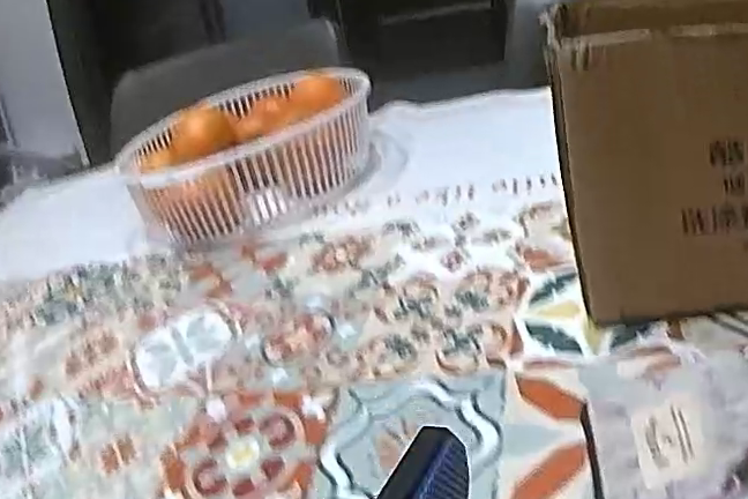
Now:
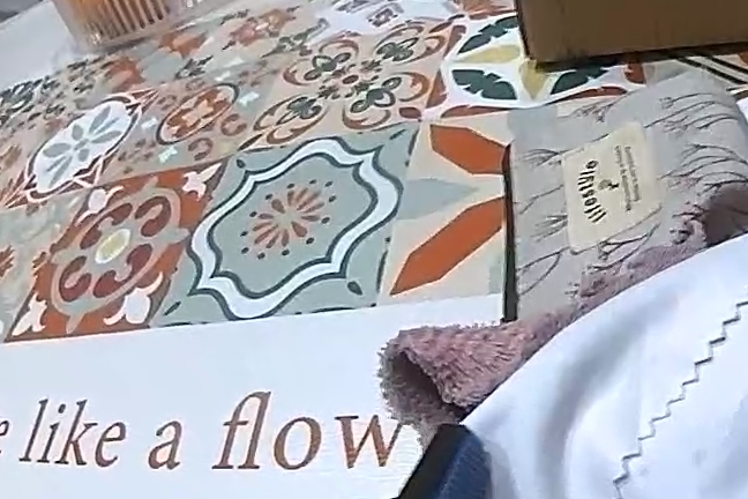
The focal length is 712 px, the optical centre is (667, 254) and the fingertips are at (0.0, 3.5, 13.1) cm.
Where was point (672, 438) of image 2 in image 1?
out of view
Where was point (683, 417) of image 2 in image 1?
out of view
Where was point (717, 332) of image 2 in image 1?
out of view
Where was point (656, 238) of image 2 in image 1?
[710, 487]
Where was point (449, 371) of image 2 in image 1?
out of view
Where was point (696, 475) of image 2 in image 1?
out of view
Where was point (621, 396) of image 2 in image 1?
out of view
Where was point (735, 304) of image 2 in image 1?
out of view
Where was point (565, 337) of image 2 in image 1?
out of view
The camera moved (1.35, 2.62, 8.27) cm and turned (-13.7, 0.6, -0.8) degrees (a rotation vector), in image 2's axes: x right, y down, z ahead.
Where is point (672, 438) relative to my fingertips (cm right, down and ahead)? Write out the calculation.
In image 1: out of view, so can't triangulate
Depth by eye ≈ 12.0 cm
Right of the camera = (x − centre x) × depth / focal length = (672 − 667) × 12.0 / 712 = 0.1 cm
Down from the camera = (y − centre y) × depth / focal length = (438 − 254) × 12.0 / 712 = 3.1 cm
Offset = (right, down, depth) − fingertips = (0.1, 3.1, 12.0) − (0.0, 3.5, 13.1) = (0.1, -0.4, -1.1) cm
Would closing now pinch that exact spot? yes
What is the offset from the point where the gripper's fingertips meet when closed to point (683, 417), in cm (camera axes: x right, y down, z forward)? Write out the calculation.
In image 1: out of view, so can't triangulate
Depth by eye ≈ 12.3 cm
Right of the camera = (x − centre x) × depth / focal length = (683 − 667) × 12.3 / 712 = 0.3 cm
Down from the camera = (y − centre y) × depth / focal length = (417 − 254) × 12.3 / 712 = 2.8 cm
Offset = (right, down, depth) − fingertips = (0.3, 2.8, 12.3) − (0.0, 3.5, 13.1) = (0.3, -0.7, -0.8) cm
Would closing now pinch that exact spot? yes
